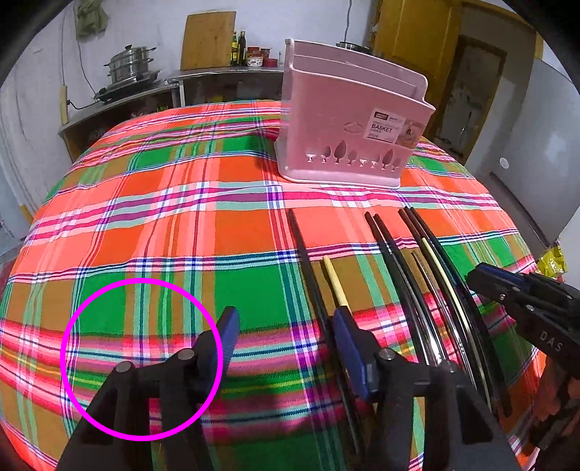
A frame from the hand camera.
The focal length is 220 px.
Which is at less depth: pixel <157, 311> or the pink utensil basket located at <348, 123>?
pixel <157, 311>

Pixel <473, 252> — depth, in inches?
7.1

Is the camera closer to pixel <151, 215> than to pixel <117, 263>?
Nope.

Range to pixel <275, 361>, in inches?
4.4

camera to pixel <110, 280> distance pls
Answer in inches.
4.8

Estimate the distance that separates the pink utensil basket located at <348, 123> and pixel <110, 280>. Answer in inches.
9.1

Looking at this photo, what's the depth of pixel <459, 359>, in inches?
4.4

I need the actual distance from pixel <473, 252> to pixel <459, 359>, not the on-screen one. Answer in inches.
5.2

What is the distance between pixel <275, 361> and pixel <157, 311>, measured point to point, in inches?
3.1

